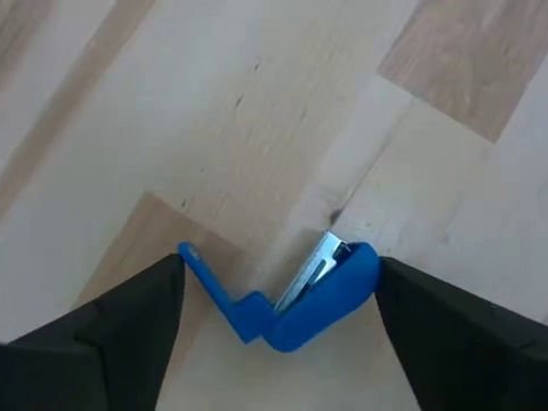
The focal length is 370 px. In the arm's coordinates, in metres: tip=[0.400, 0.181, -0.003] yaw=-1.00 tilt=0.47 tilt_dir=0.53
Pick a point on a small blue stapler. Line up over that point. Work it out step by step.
Small blue stapler: at (282, 303)
Where the gripper would land: (279, 269)
Error right in the picture ≈ 0.001 m
Error up in the picture ≈ -0.010 m
Picture right, in the arm's axes = (cos(yaw), sin(yaw)) = (cos(-1.00), sin(-1.00)) = (0.540, -0.841)
Picture up, in the arm's axes = (-sin(yaw), cos(yaw)) = (0.841, 0.540)
Move = error right × picture right + error up × picture up = 0.001 × (0.540, -0.841) + (-0.010) × (0.841, 0.540) = (-0.008, -0.006) m
Target = tip + move = (0.400, 0.181) + (-0.008, -0.006) = (0.392, 0.175) m
Distance to move = √((-0.008)² + (-0.006)²) = 0.010 m
Lined up already (within 0.02 m)? 0.010 < 0.02, so yes
